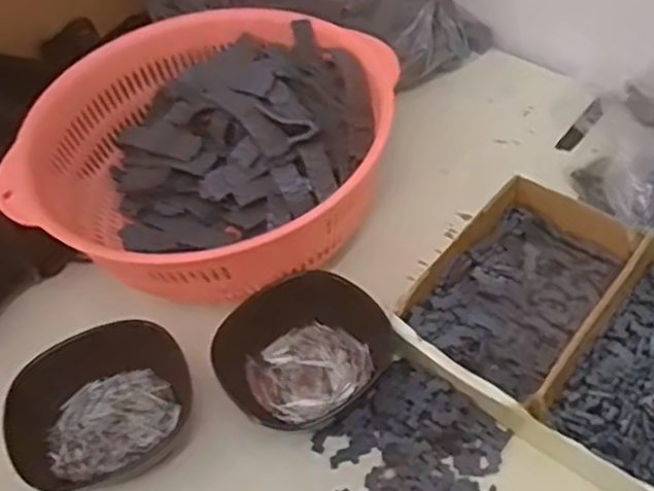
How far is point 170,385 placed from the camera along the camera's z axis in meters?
0.524

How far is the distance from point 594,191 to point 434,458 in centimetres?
25.0

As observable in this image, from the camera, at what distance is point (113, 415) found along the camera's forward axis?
512mm

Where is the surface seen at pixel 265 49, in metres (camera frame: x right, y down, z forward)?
(-0.049, -0.164, 0.631)

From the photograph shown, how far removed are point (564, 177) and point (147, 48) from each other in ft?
1.194

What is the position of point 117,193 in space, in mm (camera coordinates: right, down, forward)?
(-165, -43, 631)

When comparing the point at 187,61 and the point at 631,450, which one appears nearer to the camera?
the point at 631,450

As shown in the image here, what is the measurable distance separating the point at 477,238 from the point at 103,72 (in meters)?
0.324

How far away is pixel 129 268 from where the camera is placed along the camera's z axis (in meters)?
0.483

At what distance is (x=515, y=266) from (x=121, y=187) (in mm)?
327

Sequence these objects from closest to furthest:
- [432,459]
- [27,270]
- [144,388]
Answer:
[432,459]
[144,388]
[27,270]

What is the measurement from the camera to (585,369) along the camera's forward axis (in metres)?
0.447

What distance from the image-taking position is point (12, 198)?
532mm

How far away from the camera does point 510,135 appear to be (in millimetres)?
650

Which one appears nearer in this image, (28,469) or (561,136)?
(28,469)

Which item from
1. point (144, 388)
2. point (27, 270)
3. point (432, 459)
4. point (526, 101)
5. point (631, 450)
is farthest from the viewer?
point (526, 101)

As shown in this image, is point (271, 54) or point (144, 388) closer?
point (144, 388)

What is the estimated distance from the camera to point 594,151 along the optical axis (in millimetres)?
614

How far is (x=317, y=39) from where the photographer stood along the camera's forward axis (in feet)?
1.983

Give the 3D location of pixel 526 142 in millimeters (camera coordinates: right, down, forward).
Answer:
(180, -93, 643)

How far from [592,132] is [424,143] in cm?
15.1

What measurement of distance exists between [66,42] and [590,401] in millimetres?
536

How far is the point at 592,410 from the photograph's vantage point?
43.5 centimetres
